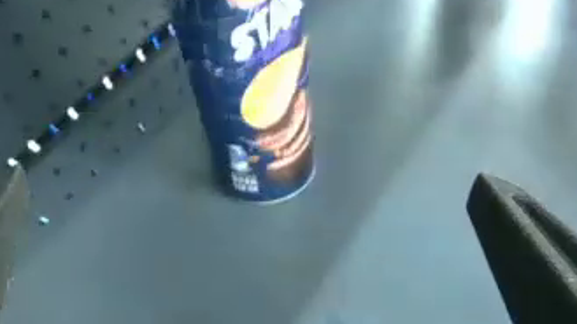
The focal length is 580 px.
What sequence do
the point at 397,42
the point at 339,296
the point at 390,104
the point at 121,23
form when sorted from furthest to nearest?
1. the point at 397,42
2. the point at 390,104
3. the point at 121,23
4. the point at 339,296

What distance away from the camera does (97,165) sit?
37.2 cm

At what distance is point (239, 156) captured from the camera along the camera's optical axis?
325mm

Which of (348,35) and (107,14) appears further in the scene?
(348,35)

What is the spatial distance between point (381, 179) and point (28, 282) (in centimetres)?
23.4

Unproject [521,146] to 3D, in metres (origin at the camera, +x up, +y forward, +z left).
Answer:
(0.009, 0.397, -0.148)

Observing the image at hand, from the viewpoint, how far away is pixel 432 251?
0.34 metres

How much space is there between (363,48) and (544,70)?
0.438ft

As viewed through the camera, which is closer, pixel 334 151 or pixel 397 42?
pixel 334 151

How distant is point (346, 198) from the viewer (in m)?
0.37

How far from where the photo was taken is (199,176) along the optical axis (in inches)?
15.66

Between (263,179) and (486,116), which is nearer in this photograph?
(263,179)

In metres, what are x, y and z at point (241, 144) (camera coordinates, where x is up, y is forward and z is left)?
(0.009, 0.316, 0.027)

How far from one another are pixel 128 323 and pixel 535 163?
0.878 ft

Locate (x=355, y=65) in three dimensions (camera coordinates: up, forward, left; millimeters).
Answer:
(75, 480, -51)

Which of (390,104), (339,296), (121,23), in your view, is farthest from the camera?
(390,104)

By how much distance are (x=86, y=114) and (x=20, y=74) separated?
0.193 feet

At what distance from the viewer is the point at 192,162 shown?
1.340 ft

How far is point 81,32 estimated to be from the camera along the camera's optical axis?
0.34 metres

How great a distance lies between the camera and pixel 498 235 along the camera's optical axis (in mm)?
121

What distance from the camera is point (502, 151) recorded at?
394mm

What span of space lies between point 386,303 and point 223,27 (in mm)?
167

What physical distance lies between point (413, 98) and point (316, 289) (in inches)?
7.20
